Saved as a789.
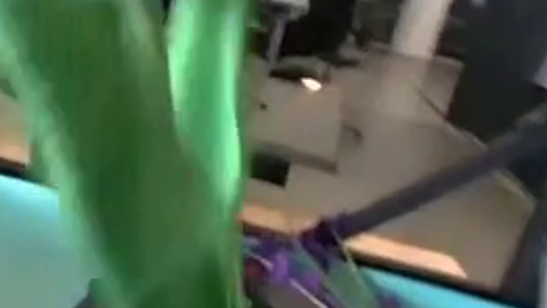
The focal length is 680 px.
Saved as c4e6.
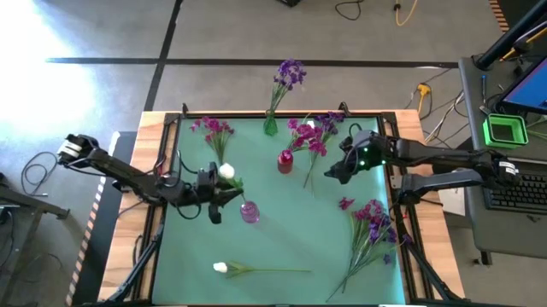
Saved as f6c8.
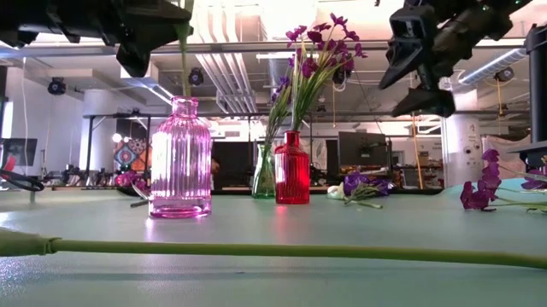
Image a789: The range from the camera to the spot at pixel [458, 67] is 497.3 centimetres.
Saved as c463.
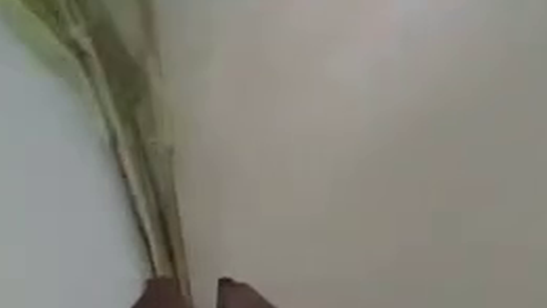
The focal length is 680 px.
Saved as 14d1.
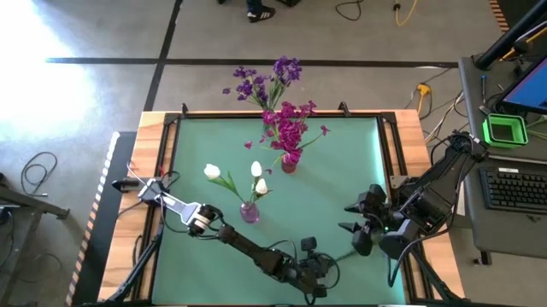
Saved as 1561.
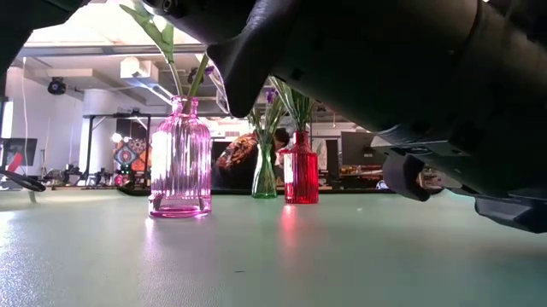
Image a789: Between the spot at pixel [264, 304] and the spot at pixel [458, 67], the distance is 505.7 centimetres.
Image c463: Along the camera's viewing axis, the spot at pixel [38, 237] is 12.3 centimetres out.
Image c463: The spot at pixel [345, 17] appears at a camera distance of 18.0 centimetres.
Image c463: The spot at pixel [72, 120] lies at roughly 15.0 centimetres from the camera.
